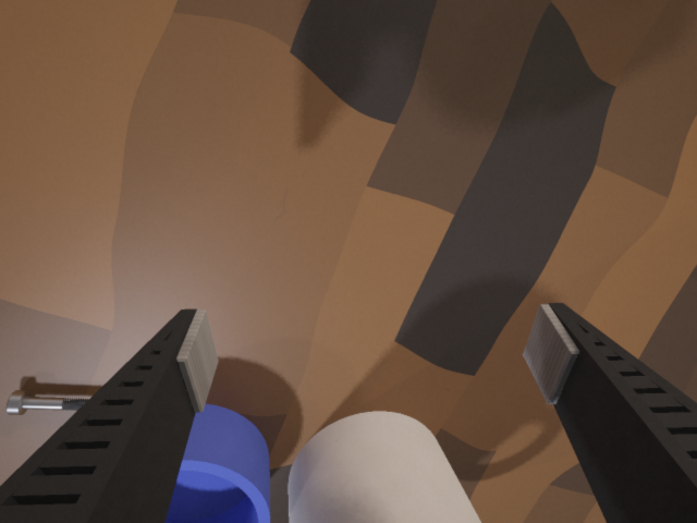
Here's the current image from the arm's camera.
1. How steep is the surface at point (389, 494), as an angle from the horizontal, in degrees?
89 deg
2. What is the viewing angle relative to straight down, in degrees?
22 deg
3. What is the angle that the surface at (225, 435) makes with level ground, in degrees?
89 deg
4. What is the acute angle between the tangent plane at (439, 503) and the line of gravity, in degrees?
1 deg
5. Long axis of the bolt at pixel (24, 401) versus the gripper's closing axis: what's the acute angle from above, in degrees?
10 deg
